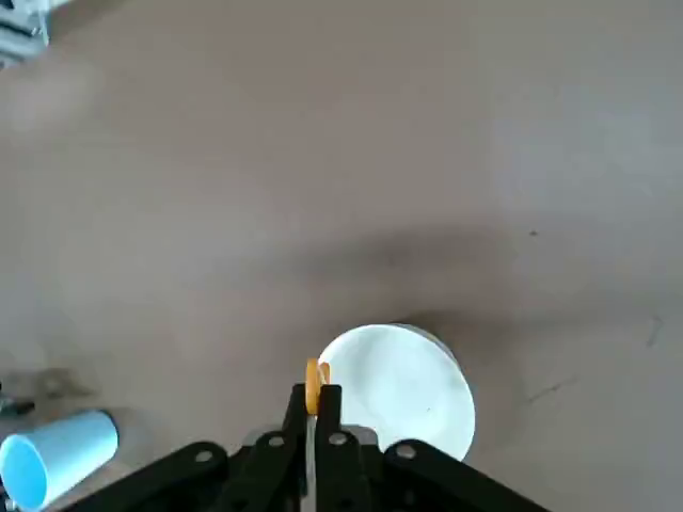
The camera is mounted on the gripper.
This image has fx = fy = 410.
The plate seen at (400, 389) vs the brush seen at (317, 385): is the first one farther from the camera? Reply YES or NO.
YES.
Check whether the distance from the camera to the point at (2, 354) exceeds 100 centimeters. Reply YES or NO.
NO.
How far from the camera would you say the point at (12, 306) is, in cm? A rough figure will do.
Roughly 51 centimeters.
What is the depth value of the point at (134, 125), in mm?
Roughly 405 millimeters.
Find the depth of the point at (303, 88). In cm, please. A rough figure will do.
Roughly 33 centimeters.
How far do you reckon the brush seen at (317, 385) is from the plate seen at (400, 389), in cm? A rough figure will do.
Roughly 20 centimeters.
